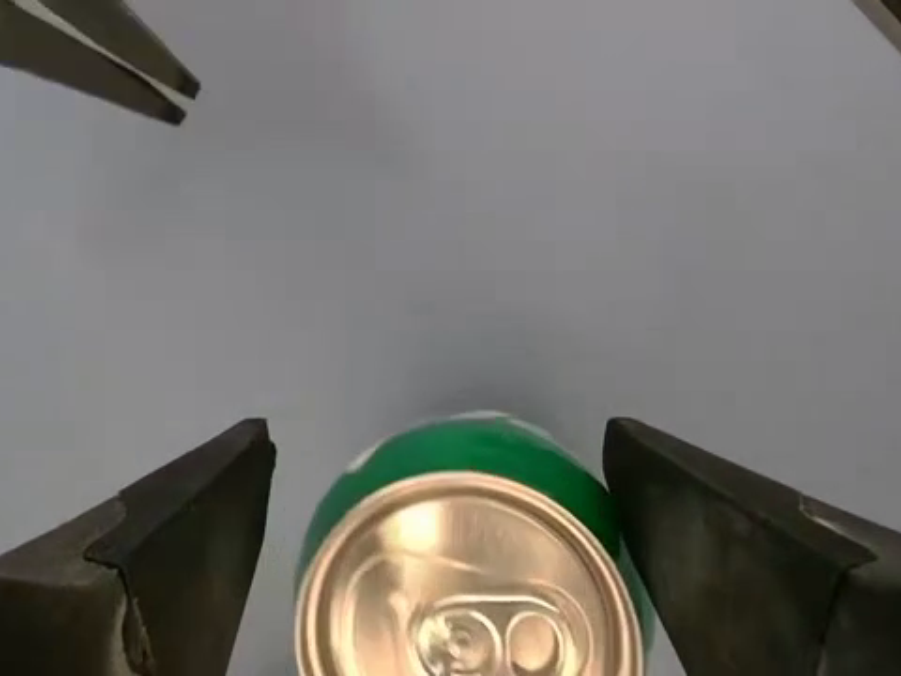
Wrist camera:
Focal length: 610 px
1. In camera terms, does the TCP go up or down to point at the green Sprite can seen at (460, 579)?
down
